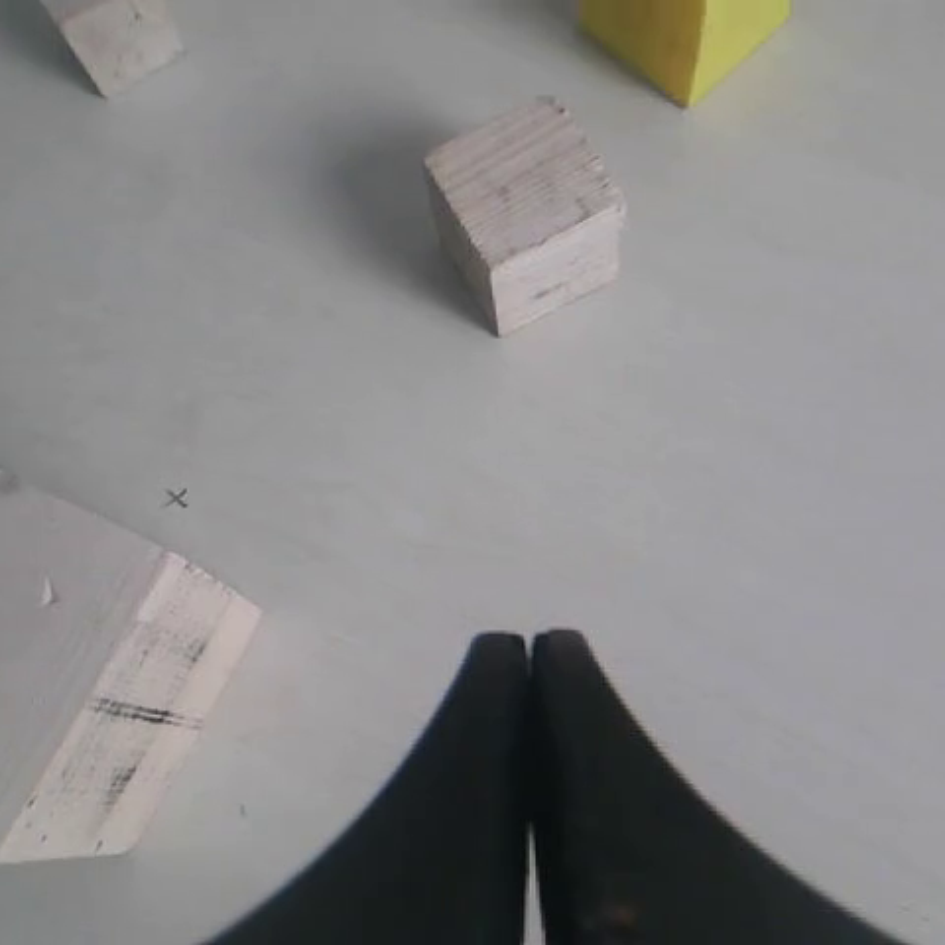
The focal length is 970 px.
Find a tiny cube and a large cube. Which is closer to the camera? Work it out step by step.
Tiny cube: pixel (526, 197), depth ≈ 31.2 cm
Large cube: pixel (62, 650), depth ≈ 24.1 cm
Comparison: 24.1 < 31.2
Answer: large cube
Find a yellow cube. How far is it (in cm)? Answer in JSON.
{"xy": [684, 44], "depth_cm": 35.3}
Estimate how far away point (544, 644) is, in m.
0.112
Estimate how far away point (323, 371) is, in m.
0.351
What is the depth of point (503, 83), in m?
0.390
